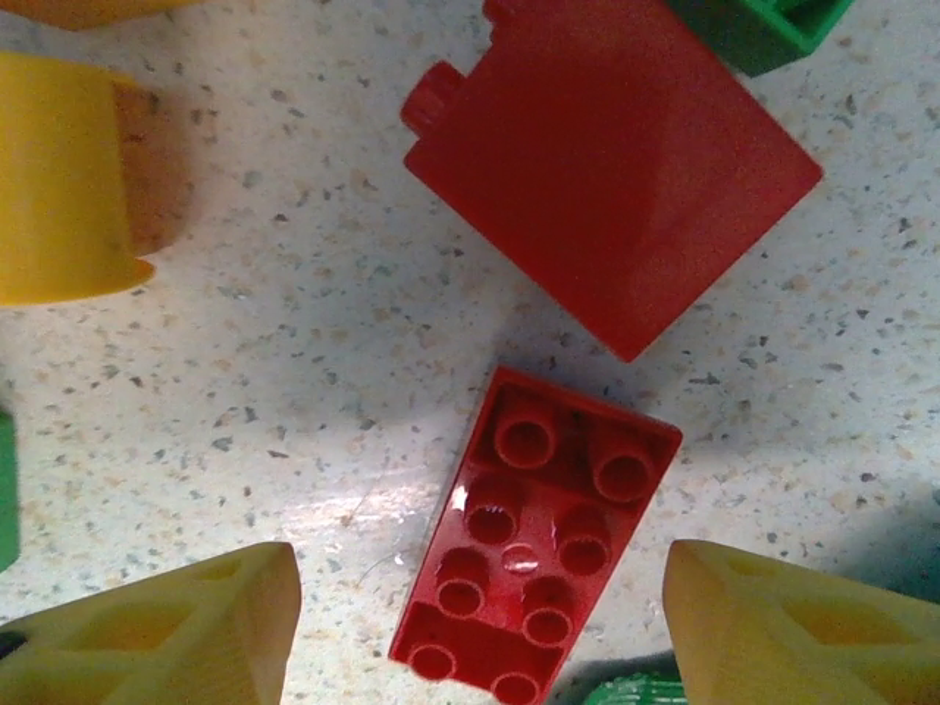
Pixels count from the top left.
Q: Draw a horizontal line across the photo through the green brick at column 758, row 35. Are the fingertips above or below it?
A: Below.
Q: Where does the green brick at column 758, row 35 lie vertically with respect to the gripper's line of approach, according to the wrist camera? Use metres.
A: Up 0.077 metres.
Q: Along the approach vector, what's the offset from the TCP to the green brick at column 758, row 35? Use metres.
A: Around 0.014 metres.
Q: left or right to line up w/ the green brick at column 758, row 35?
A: Right.
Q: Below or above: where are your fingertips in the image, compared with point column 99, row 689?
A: Above.
